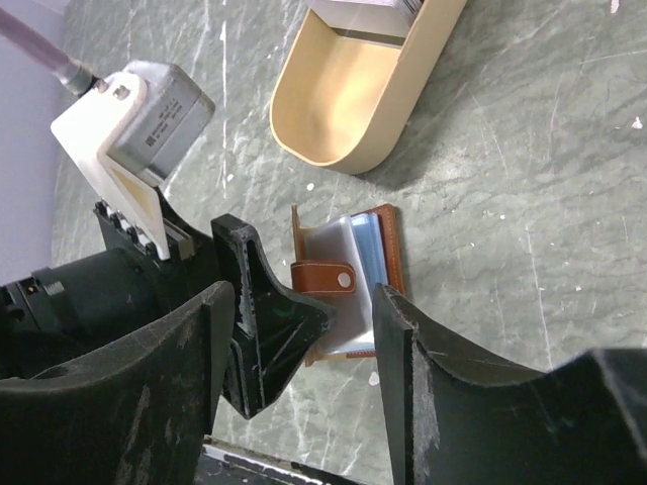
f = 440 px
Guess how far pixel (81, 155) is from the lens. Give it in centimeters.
16 centimeters, roughly.
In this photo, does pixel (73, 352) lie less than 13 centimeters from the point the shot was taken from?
Nope
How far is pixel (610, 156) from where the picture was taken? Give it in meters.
Roughly 0.23 meters from the viewpoint.
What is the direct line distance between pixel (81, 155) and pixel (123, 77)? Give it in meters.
About 0.03 meters.
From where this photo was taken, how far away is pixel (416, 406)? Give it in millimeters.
Pixel (416, 406) sits about 81 millimeters away.
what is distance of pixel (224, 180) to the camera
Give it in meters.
0.45 meters, roughly.
